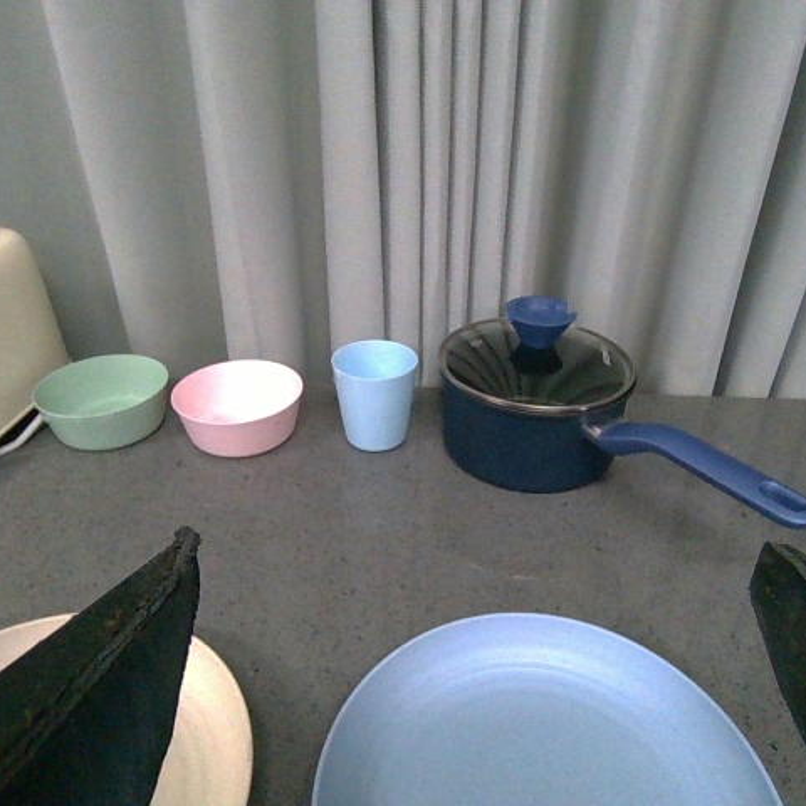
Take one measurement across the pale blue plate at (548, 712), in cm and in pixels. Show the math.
Physical span ≈ 20.1 cm
Opposite edges: (341, 709), (721, 709)
Apparent span = 721 - 341 = 380 px
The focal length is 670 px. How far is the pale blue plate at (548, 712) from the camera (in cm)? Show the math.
Depth = focal length * physical span / apparent span = 670 * 20.1 / 380 = 35.4 cm
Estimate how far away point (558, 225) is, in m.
0.626
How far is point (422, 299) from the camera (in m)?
0.638
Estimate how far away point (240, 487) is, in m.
0.553
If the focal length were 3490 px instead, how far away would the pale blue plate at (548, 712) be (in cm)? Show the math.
Depth = focal length * physical span / apparent span = 3490 * 20.1 / 380 = 184.6 cm
